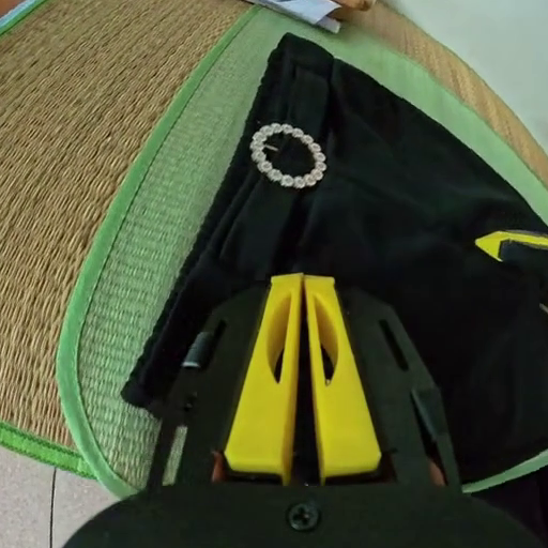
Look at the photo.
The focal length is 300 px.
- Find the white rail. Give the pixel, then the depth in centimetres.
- White rail not found.
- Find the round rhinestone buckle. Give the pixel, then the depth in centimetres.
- [288, 154], 26.1 centimetres
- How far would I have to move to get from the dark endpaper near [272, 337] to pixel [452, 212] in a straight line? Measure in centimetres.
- Not found.
